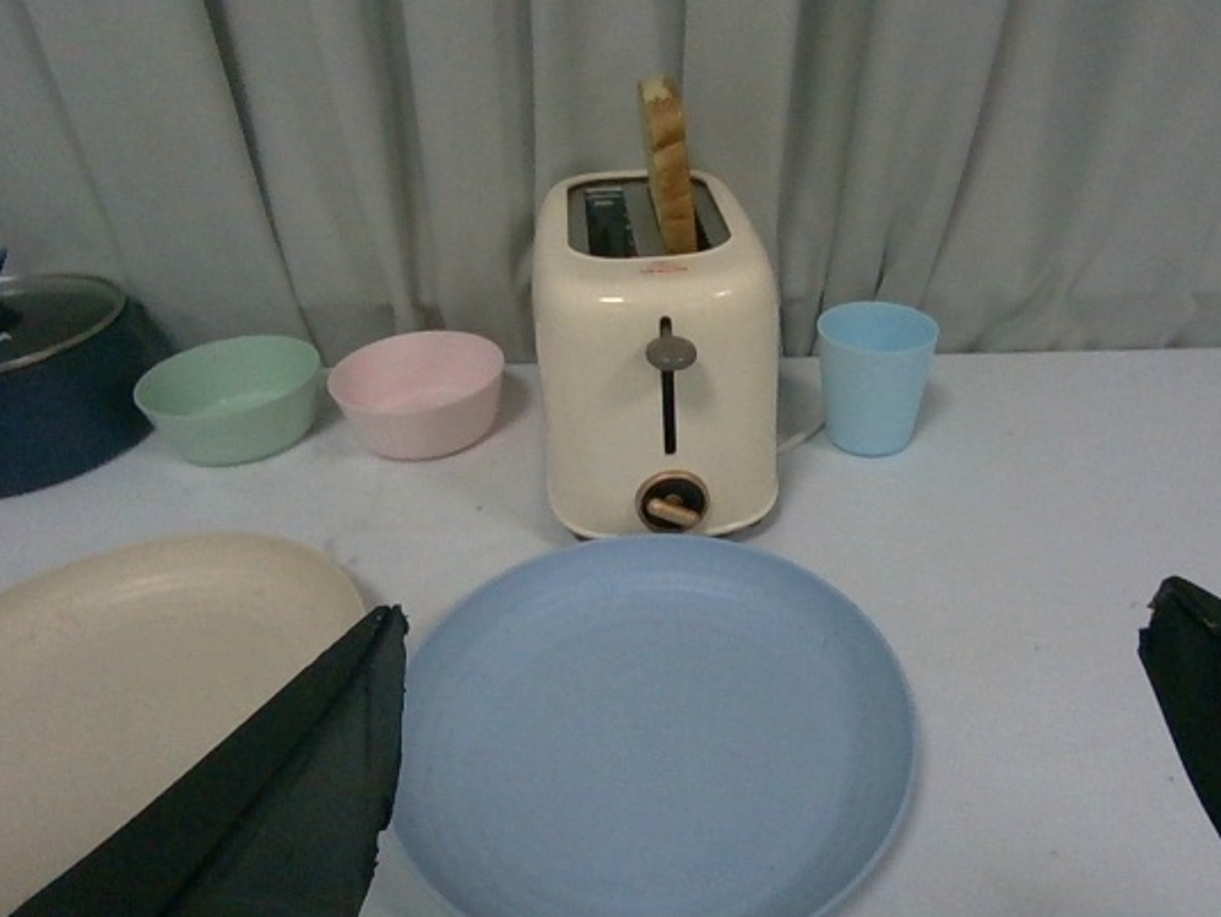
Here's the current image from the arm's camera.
**How far off is the blue plate at <661, 727> from the beige plate at <103, 675>?**
Just about 277 mm.

**Width across the pink bowl at <441, 373>, please.**
I'd estimate 110 mm.

**Give an estimate of the distance between the pot at <41, 362> and the pink bowl at <441, 373>.**
It's about 248 mm.

**what depth is the blue plate at <661, 727> at**
It's roughly 403 mm from the lens.

